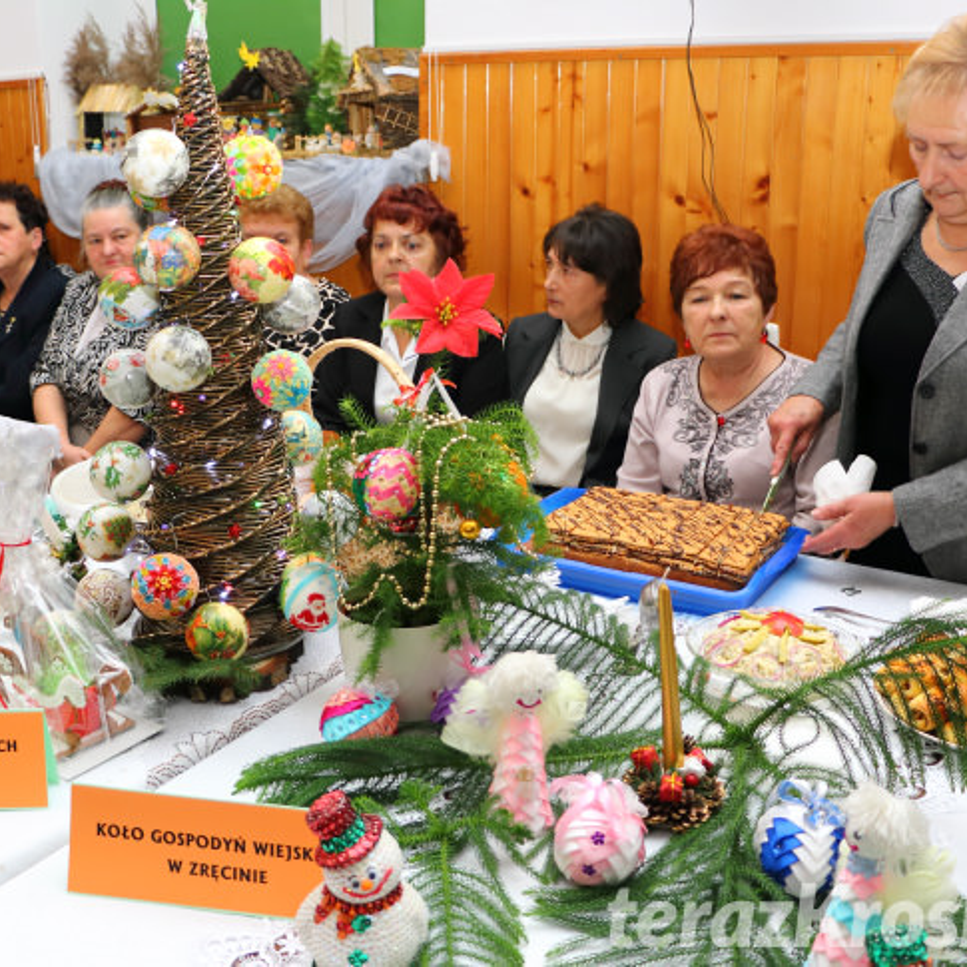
1. Please give distance of the blue serving tray near <676, 587> from the decorative angel figure near <517, 728>. Measure in m. A rough figure will do. Reply in plain English.
Estimated: 0.8 m.
2. 0.2 m wide hole, the decorative angel figure near <517, 728> pass or not
Write 1 for yes and 0 for no.
1
3. I'm trying to figure out if the blue serving tray near <676, 587> or the yellow candle near <668, 682> is closer to the camera. Which? Reply in plain English.
The yellow candle is nearer the lens.
4. Before the grasp: does the yellow candle near <668, 682> fit within a 0.04 m grip aperture? Write 1 for yes and 0 for no.
1
